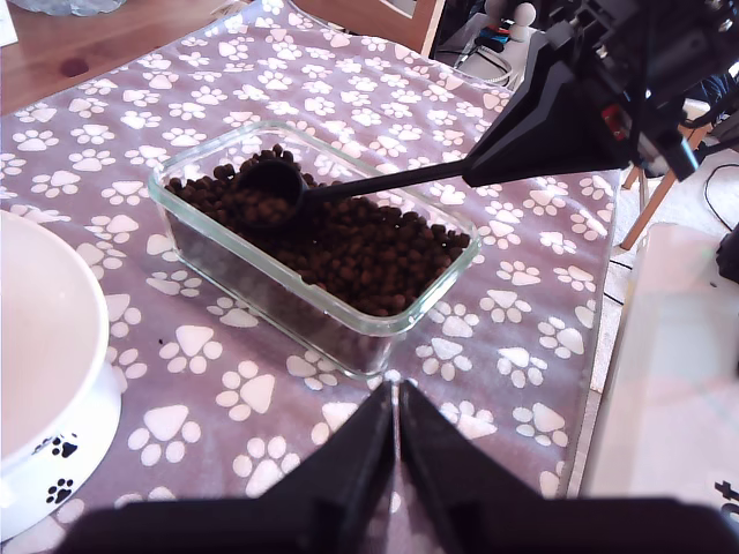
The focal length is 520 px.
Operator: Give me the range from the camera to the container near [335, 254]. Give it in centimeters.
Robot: Maybe 32.4 cm.
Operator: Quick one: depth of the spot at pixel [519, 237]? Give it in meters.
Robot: Estimated at 0.427 m.
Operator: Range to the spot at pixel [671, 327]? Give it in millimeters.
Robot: About 376 mm from the camera.
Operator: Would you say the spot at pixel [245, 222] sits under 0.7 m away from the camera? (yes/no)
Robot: Yes
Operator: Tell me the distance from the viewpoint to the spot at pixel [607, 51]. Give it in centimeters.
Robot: Around 24.7 cm.
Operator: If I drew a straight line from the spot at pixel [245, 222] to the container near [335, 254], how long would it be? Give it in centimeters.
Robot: Straight line: 5.7 cm.
